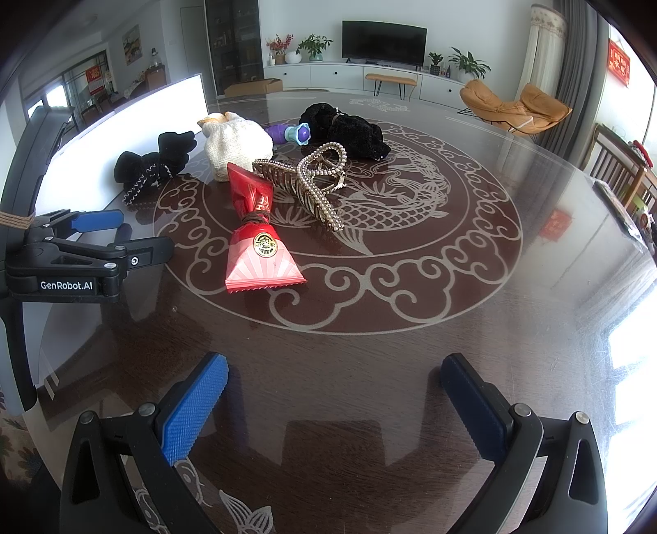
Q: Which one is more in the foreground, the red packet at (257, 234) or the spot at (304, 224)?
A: red packet at (257, 234)
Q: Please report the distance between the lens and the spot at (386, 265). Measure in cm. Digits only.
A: 15.2
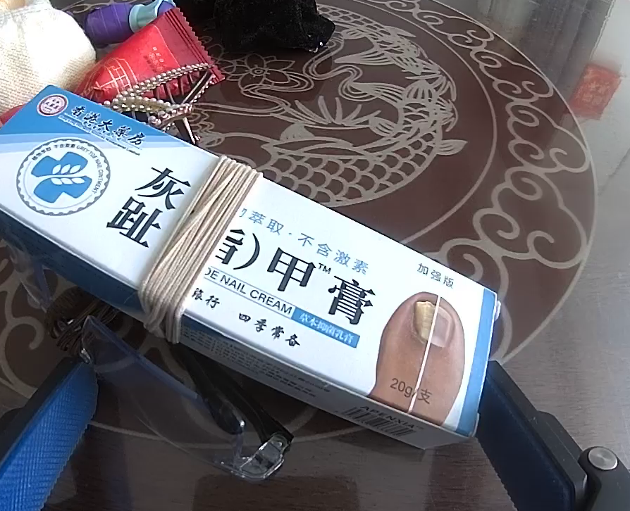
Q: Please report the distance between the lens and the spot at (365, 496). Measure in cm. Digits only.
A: 10.2
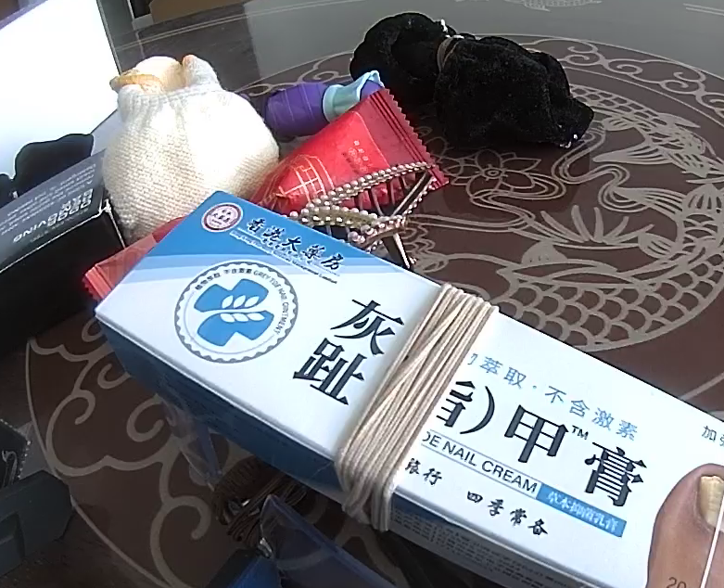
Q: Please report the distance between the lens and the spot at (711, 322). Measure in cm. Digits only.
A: 14.1
